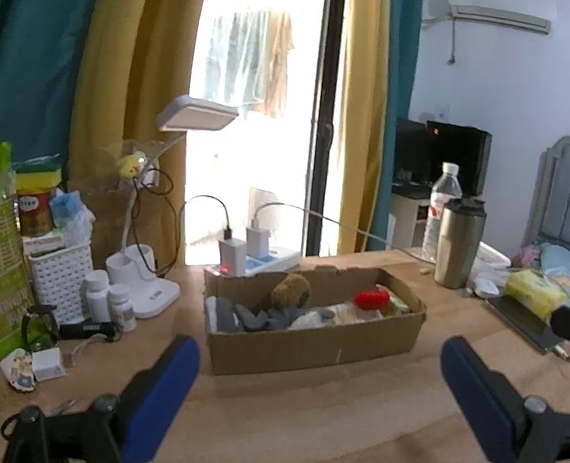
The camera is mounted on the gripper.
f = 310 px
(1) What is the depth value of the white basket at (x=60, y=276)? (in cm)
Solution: 33.5
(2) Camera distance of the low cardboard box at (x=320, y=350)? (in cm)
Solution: 32.5
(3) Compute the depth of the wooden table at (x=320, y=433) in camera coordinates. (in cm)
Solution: 24.9
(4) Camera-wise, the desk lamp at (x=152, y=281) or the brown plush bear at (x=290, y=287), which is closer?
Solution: brown plush bear
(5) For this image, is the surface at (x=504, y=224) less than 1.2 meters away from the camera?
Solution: no
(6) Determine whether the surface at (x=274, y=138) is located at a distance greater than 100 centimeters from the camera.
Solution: yes
